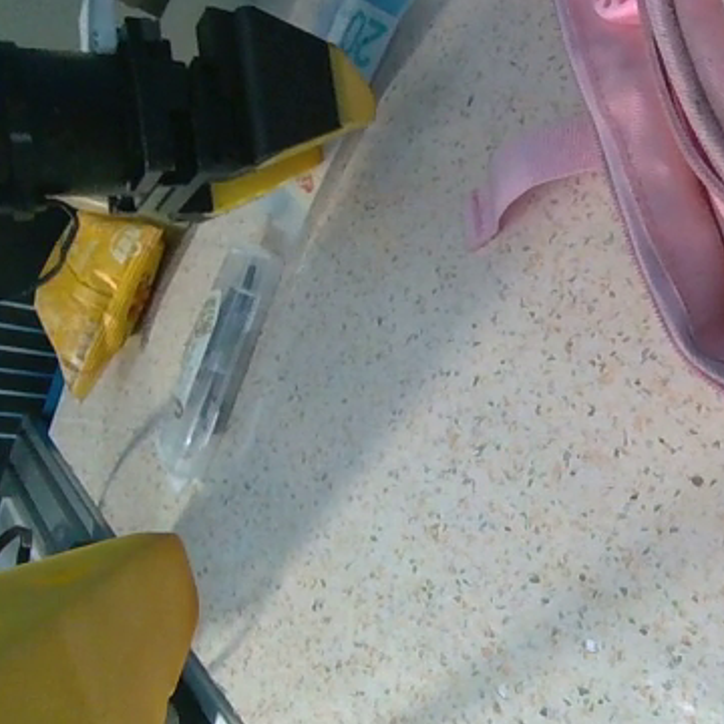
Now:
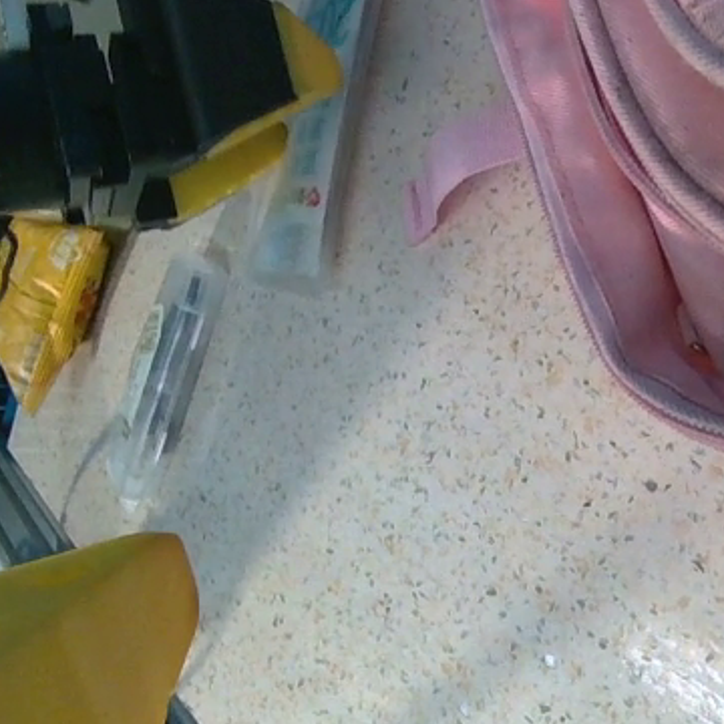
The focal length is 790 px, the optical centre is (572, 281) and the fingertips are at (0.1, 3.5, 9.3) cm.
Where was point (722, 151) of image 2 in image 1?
out of view
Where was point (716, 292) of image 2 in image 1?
out of view
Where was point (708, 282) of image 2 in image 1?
out of view
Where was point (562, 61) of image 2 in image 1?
[639, 78]
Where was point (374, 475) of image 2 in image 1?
[423, 466]
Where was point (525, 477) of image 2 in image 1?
[574, 471]
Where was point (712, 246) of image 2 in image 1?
out of view
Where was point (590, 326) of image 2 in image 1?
[662, 316]
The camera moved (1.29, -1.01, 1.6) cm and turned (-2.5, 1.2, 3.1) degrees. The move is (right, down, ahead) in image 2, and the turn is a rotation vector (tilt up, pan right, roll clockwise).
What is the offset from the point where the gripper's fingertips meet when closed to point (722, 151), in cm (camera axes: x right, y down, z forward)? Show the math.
Same point in image 1: out of view, so can't triangulate
Estimated depth ≈ 13.9 cm
Right of the camera = (x − centre x) × depth ÷ focal length = (722 − 572) × 13.9 ÷ 790 = 2.6 cm
Down from the camera = (y − centre y) × depth ÷ focal length = (151 − 281) × 13.9 ÷ 790 = -2.3 cm
From the fingertips = (right, down, depth) − fingertips = (2.6, -2.3, 13.9) − (0.1, 3.5, 9.3) = (2.5, -5.8, 4.6) cm
Between the fingers? no
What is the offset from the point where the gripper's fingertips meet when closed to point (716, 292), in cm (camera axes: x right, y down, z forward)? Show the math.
Same point in image 1: out of view, so can't triangulate
Estimated depth ≈ 15.1 cm
Right of the camera = (x − centre x) × depth ÷ focal length = (716 − 572) × 15.1 ÷ 790 = 2.8 cm
Down from the camera = (y − centre y) × depth ÷ focal length = (292 − 281) × 15.1 ÷ 790 = 0.2 cm
From the fingertips = (right, down, depth) − fingertips = (2.8, 0.2, 15.1) − (0.1, 3.5, 9.3) = (2.7, -3.3, 5.8) cm
Between the fingers? no
